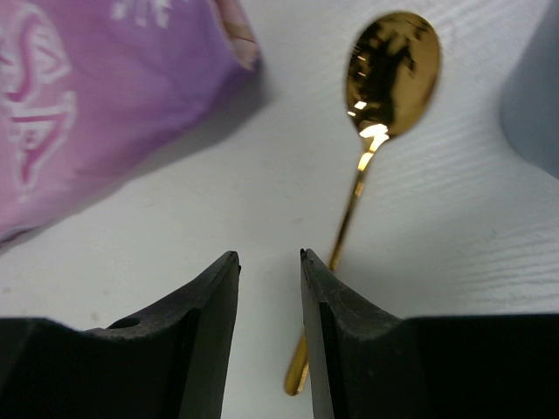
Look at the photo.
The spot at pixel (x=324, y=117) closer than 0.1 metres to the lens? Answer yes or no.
No
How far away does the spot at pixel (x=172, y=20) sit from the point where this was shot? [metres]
0.19 metres
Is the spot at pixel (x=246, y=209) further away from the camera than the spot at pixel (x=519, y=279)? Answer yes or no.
Yes
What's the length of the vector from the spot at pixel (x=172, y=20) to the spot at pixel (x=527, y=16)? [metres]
0.17 metres
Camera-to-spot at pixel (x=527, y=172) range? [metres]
0.15 metres
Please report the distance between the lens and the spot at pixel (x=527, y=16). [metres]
0.14 metres
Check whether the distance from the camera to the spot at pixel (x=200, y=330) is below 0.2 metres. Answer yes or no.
Yes
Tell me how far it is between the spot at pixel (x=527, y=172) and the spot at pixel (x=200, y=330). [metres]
0.15 metres
